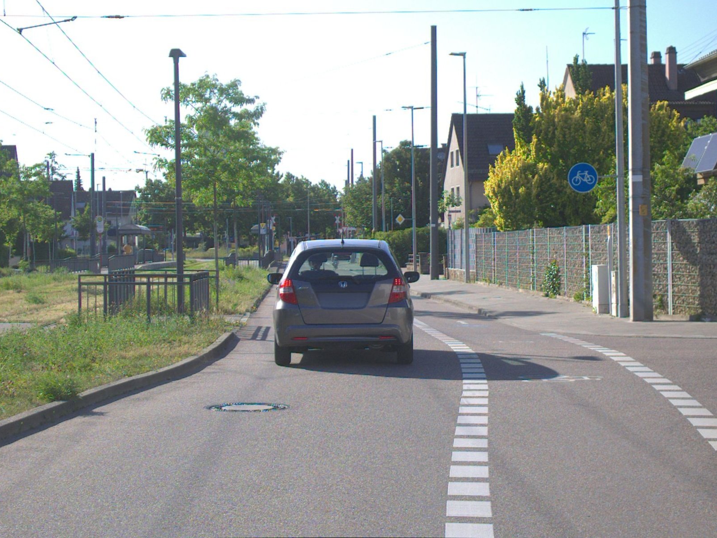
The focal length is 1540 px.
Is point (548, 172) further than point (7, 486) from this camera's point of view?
Yes

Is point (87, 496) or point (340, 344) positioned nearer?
point (87, 496)

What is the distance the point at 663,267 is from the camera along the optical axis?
29.1 m

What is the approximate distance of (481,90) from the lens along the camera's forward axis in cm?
5809

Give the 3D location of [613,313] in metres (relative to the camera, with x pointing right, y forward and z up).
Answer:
(5.43, 32.80, -0.94)

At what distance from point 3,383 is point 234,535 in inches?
279

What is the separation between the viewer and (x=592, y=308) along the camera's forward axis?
34.8 meters

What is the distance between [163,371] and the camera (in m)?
16.5

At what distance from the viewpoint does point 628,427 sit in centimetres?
1258

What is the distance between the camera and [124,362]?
17766 millimetres

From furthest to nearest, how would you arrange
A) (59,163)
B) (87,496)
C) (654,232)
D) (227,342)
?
(59,163), (654,232), (227,342), (87,496)

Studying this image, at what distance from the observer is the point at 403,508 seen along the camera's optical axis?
8786 millimetres

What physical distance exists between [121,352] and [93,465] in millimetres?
8674

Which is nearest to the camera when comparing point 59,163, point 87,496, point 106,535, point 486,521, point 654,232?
point 106,535

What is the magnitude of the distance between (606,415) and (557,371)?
4277 millimetres

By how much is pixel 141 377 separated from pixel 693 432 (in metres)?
6.07

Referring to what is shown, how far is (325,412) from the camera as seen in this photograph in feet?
44.3

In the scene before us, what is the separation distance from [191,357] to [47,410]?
5.70m

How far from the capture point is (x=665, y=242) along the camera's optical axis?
95.9 feet

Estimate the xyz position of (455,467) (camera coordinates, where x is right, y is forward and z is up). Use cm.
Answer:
(67, 1049, -135)

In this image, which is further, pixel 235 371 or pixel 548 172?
pixel 548 172

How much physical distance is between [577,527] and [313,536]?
1.47 metres

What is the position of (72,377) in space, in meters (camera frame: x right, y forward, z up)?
(-2.80, 15.01, -1.06)
